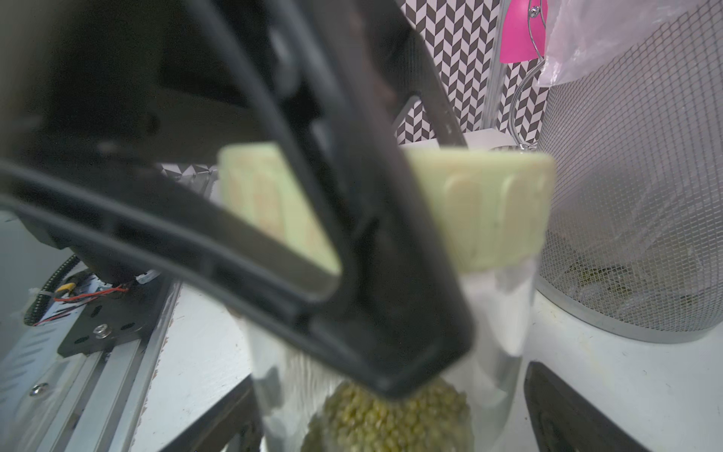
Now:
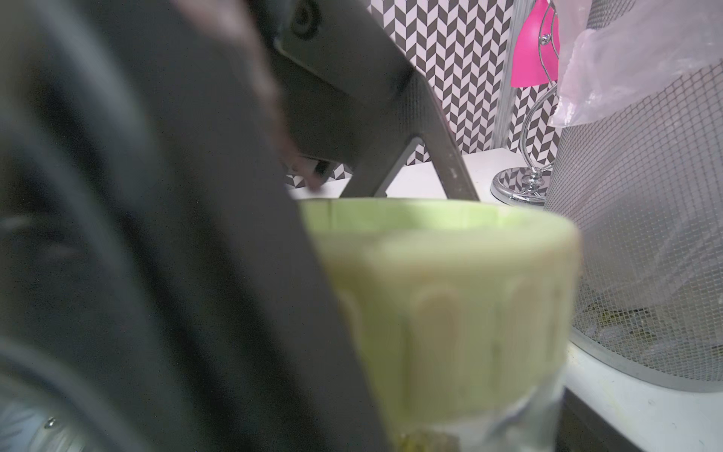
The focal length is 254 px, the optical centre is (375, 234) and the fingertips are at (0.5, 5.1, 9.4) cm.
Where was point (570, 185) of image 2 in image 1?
[555, 149]
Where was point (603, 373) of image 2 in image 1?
[582, 330]
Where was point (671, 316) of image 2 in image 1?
[645, 270]
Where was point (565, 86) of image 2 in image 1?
[551, 44]
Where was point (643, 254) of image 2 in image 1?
[621, 209]
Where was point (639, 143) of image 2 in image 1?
[619, 99]
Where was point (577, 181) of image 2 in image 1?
[562, 145]
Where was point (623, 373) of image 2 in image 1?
[600, 329]
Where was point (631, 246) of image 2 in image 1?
[610, 202]
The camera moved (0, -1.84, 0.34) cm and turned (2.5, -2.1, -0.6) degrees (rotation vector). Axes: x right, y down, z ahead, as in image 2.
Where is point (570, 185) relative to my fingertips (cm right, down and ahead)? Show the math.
Same point in image 1: (555, 149)
Lens distortion: small, but non-square pixels can throw off triangulation
Estimated depth ≈ 20.0 cm
Right of the camera ≈ 15.3 cm
Down from the camera ≈ -3.6 cm
From the fingertips = (right, down, depth) − fingertips = (15.3, -3.6, 20.0) − (0.5, 5.1, 9.4) = (14.8, -8.7, 10.6) cm
Would closing now pinch that exact spot? no
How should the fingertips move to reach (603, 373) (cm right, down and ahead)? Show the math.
Same point in image 1: (582, 330)
Lens distortion: small
Corrected for the turn = (582, 330) rotated by (-2.5, 2.1, 0.6) degrees = (601, 349)
Disparity in y = 349 − 373 = -24 px
Pixels from centre = 349 − 234 = 115 px
Depth = (focal length × move down − pixels from centre × move ahead) / disparity = (254 × (-1.84) − 115 × 0.34) / (-24) = (-467.36 − 39.1) / (-24) = -506.46 / (-24) = 21.1 cm
Right of the camera ≈ 19.0 cm
Down from the camera ≈ 10.8 cm
From the fingertips = (right, down, depth) − fingertips = (19.0, 10.8, 21.1) − (0.5, 5.1, 9.4) = (18.5, 5.7, 11.7) cm
Would closing now pinch that exact spot? no
